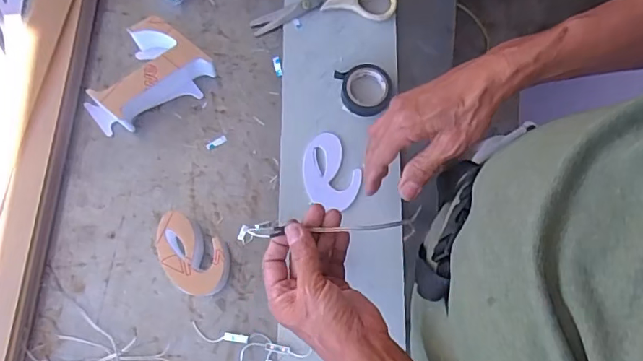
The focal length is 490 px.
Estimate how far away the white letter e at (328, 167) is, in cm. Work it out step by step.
Edge pixels: (331, 133), (331, 208)
True span ≈ 8.7 cm
Span in the image = 208 − 133 = 75 px
Depth = focal length × true span / span in the image = 490 × 8.7 / 75 = 56.8 cm
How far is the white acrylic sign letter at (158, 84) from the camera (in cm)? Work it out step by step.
Edge pixels: (184, 36), (108, 137)
True span ≈ 14.8 cm
Span in the image = √((184 − 108)² + (137 − 36)²) = 126 px
Depth = focal length × true span / span in the image = 490 × 14.8 / 126 = 57.6 cm
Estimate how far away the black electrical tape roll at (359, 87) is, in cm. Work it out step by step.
Edge pixels: (334, 78), (390, 78)
True span ≈ 6.6 cm
Span in the image = 390 − 334 = 56 px
Depth = focal length × true span / span in the image = 490 × 6.6 / 56 = 57.8 cm
